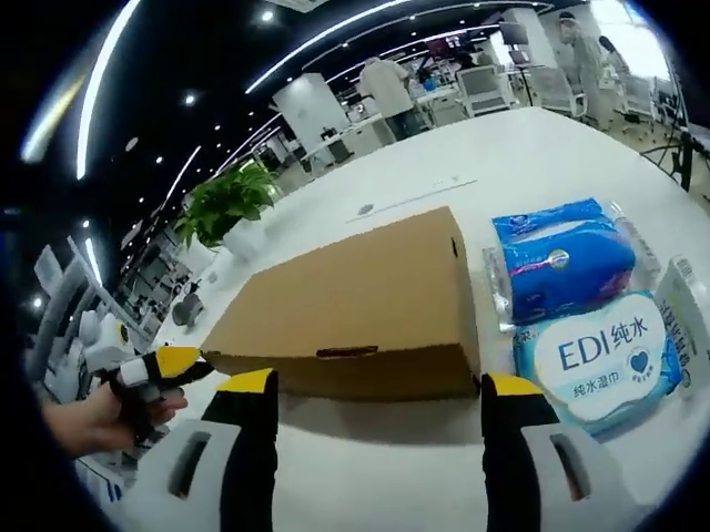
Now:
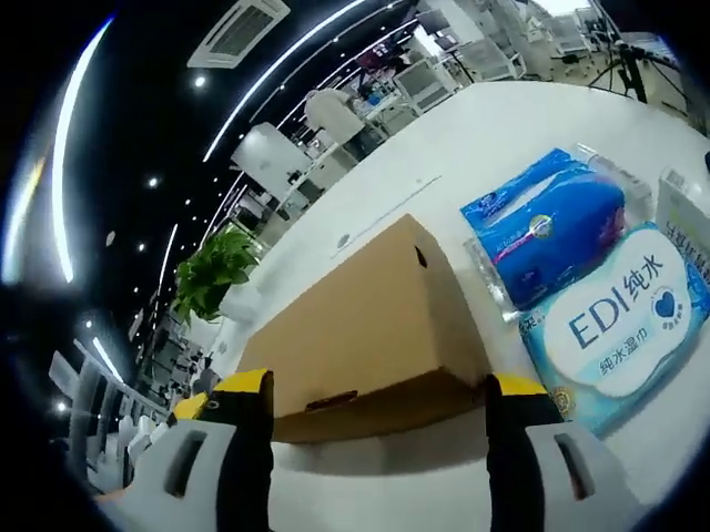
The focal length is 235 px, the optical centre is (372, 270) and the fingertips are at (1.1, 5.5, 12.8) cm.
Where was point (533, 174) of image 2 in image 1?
[565, 213]
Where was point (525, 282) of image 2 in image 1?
[528, 301]
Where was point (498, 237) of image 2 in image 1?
[520, 255]
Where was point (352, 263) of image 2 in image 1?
[380, 233]
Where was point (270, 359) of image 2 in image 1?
[275, 300]
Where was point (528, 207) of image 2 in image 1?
[552, 240]
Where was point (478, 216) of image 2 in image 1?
[507, 231]
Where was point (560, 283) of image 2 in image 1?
[557, 313]
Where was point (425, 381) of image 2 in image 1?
[441, 353]
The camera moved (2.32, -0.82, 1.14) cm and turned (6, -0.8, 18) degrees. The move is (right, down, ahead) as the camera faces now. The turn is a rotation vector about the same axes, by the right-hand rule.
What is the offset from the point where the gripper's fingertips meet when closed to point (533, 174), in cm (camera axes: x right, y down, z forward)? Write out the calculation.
Same point in image 1: (565, 213)
Lens distortion: too large to triangulate
Depth ≈ 16.2 cm
Right of the camera ≈ 14.4 cm
Down from the camera ≈ -8.7 cm
From the fingertips = (right, down, depth) - fingertips = (14.4, -8.7, 16.2) - (1.1, 5.5, 12.8) = (13.3, -14.2, 3.4) cm
Is that point where the fingertips would close? no
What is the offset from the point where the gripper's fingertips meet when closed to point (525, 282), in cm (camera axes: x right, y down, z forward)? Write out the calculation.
Same point in image 1: (528, 301)
Lens distortion: too large to triangulate
Depth ≈ 14.3 cm
Right of the camera ≈ 11.0 cm
Down from the camera ≈ 0.8 cm
From the fingertips = (right, down, depth) - fingertips = (11.0, 0.8, 14.3) - (1.1, 5.5, 12.8) = (9.9, -4.7, 1.5) cm
Is that point where the fingertips would close? no
